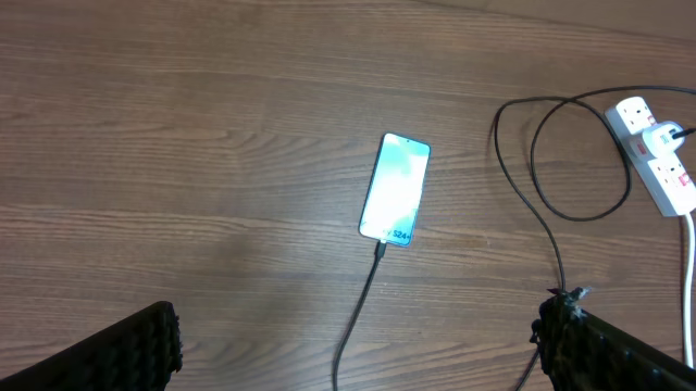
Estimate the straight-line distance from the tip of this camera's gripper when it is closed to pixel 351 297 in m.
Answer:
0.405

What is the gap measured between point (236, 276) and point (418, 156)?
12.09 inches

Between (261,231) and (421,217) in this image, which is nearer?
(261,231)

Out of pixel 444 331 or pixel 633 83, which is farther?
pixel 633 83

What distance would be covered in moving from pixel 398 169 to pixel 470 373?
30.5 cm

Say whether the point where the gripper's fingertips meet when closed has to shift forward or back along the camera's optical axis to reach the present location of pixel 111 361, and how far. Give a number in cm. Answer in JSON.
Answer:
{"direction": "back", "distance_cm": 2.8}

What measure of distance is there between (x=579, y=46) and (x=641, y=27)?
0.143 m

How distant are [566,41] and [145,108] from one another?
69.5 centimetres

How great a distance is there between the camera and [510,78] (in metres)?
0.586

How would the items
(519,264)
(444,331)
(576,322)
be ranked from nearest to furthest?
(576,322) → (444,331) → (519,264)

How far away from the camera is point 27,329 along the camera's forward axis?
423mm

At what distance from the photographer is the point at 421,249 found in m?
0.513

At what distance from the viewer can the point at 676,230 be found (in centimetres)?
58.3

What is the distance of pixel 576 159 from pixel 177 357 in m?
0.651

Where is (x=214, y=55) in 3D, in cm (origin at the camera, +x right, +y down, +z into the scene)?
(-19.7, -20.6, 51.7)

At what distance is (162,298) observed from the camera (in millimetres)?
451

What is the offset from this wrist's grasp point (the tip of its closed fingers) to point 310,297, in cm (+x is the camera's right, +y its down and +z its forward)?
(-5.1, 10.3, 38.3)

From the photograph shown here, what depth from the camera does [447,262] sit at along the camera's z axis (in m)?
0.516

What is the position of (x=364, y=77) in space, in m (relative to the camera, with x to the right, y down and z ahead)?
(0.025, -0.183, 0.547)

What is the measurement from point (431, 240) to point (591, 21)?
1.676ft

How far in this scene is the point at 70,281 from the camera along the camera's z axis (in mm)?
438

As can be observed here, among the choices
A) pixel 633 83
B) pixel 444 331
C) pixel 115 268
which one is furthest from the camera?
pixel 633 83

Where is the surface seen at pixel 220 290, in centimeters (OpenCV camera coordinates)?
(-16.9, 12.4, 46.3)

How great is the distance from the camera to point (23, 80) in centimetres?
47.1

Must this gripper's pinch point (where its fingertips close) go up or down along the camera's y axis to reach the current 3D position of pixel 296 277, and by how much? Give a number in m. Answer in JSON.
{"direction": "down", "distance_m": 0.077}

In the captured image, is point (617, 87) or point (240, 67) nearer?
point (240, 67)

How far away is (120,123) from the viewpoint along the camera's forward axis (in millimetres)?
480
